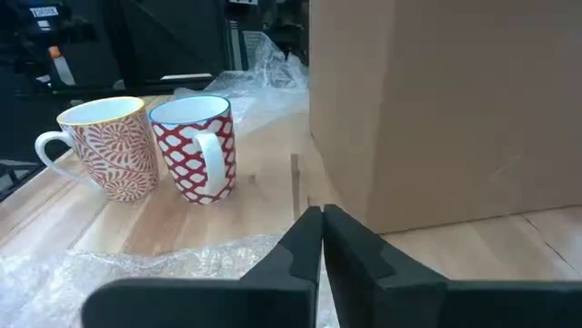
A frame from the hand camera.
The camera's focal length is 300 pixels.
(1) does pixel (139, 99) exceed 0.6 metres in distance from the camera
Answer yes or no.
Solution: no
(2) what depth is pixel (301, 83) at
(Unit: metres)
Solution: 0.705 metres
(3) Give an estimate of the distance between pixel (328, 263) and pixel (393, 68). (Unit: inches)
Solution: 5.5 inches
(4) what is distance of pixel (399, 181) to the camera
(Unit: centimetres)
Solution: 24.2 centimetres
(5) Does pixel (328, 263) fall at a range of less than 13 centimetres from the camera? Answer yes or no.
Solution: yes
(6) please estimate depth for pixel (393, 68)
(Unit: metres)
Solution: 0.183 metres
